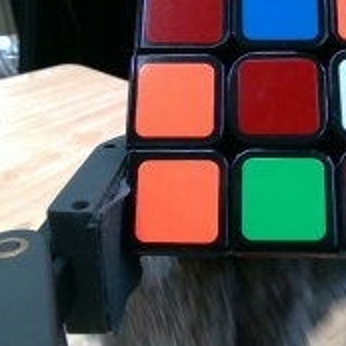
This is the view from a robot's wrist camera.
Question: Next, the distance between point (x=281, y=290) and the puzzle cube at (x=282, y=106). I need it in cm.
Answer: 5.6

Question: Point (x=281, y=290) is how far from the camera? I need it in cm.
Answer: 11.9

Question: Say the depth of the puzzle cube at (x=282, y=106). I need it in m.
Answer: 0.088

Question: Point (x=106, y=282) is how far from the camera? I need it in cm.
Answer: 7.9

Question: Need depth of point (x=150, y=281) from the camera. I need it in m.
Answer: 0.117

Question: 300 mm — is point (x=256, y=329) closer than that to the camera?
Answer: yes

